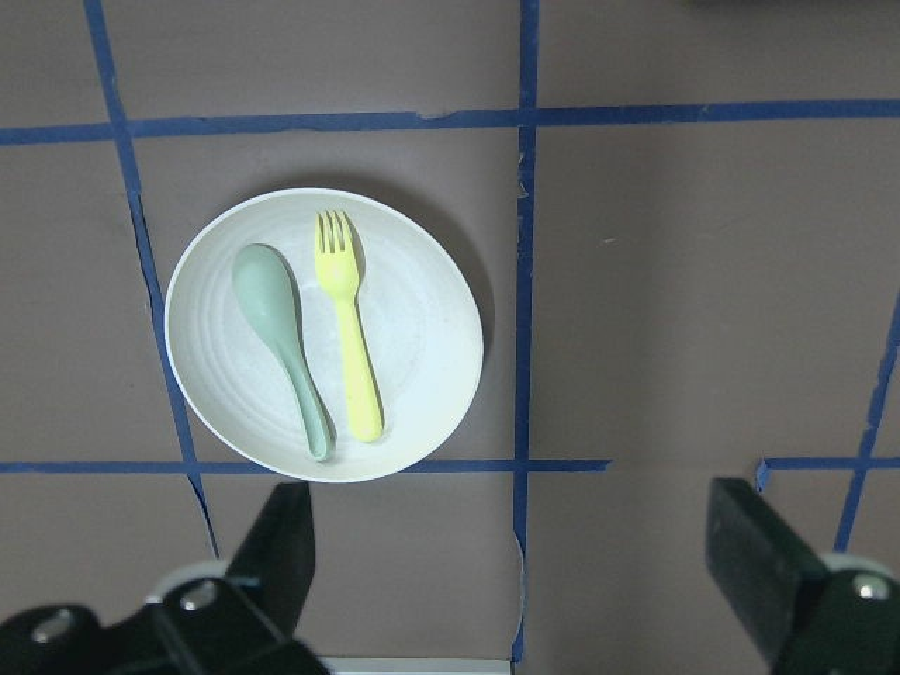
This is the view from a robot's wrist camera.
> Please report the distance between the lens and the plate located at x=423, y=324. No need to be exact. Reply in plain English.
Around 42cm.
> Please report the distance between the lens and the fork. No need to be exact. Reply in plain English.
Around 42cm.
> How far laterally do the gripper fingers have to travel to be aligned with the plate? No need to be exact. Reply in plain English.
4cm left, approximately.
